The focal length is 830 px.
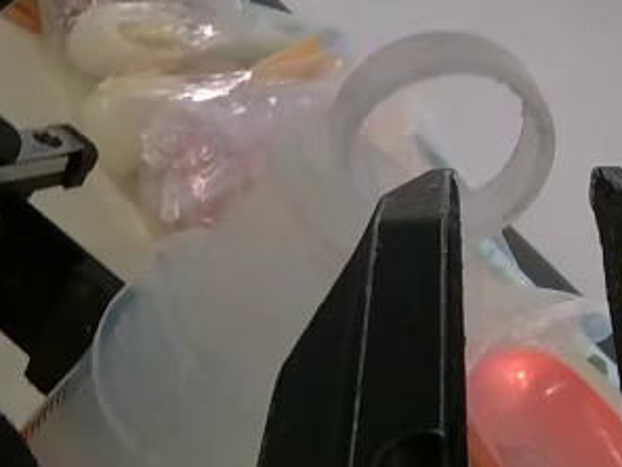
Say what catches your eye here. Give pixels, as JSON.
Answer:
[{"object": "plunger ring", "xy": [440, 120]}]

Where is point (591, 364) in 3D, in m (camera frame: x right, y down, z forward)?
(0.199, 0.094, 0.580)

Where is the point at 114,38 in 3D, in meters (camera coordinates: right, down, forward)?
(-0.122, -0.123, 0.538)

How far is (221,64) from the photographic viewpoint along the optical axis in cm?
56.5

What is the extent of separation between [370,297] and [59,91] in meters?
0.494

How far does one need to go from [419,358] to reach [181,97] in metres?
0.481

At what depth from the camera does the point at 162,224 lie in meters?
0.473

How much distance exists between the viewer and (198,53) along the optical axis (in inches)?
21.96

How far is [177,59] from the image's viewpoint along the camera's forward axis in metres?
0.552

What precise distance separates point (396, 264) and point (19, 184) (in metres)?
0.134

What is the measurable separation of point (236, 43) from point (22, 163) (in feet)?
1.336

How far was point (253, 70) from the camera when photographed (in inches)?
22.18

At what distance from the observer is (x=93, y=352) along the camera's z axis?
16.7cm

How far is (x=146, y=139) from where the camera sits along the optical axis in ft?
1.624

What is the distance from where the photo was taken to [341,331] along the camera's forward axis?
7.0 cm
